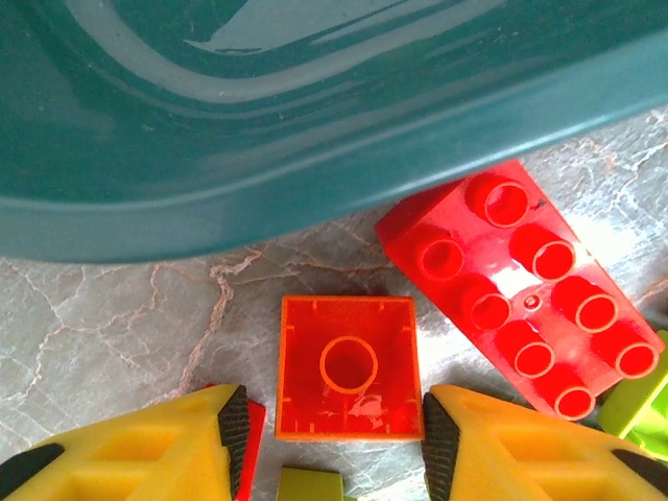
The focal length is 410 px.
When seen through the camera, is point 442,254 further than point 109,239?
Yes

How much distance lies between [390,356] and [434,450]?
0.071ft

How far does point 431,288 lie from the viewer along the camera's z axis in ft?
0.288

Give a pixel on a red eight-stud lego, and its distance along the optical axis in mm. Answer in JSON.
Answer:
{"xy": [523, 282], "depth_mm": 88}

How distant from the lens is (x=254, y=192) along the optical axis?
1.31 inches

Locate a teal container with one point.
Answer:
(314, 114)

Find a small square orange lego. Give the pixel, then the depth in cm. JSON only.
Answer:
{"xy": [347, 368], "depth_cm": 9.4}

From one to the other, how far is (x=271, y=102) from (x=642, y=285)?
107 mm

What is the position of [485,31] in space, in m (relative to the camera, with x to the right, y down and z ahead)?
(0.032, -0.045, 0.083)

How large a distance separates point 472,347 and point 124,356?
0.319 feet

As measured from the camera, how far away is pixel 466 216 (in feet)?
0.274

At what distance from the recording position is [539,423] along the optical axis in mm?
70

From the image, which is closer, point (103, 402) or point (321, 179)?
point (321, 179)

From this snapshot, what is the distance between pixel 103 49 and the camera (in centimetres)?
8.3

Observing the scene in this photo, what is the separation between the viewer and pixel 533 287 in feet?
0.292

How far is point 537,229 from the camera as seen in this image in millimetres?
84

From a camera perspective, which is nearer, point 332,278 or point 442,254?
point 442,254

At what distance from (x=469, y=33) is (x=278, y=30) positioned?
4.0 centimetres

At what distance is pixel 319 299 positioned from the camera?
96 millimetres

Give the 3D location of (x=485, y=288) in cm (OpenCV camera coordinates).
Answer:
(3.3, 0.8, 8.6)
